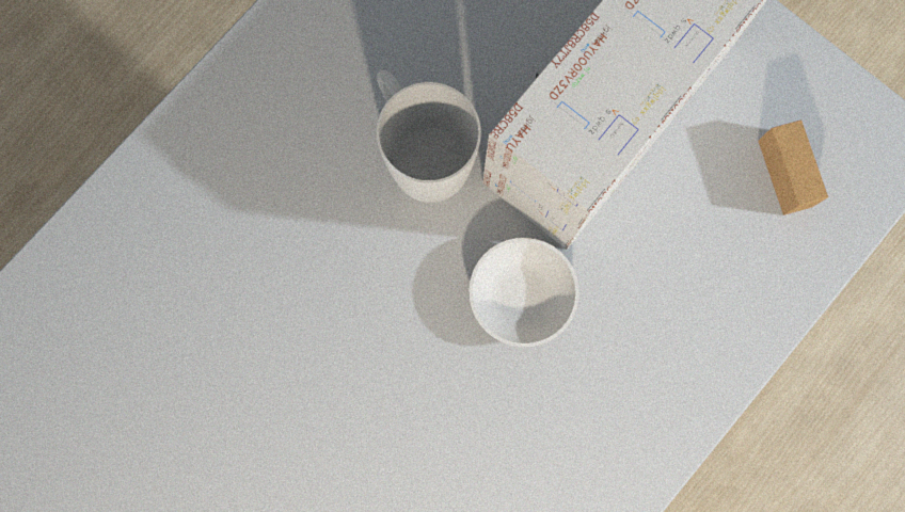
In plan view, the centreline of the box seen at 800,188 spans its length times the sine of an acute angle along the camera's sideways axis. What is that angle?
~17 degrees.
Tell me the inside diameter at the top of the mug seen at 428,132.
~3.2 inches.
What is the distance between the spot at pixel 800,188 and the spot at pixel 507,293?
~10.6 inches.
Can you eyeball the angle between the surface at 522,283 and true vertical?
~90 degrees.
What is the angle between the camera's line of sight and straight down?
~10 degrees.
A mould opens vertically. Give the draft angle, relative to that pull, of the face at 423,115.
~5 degrees.
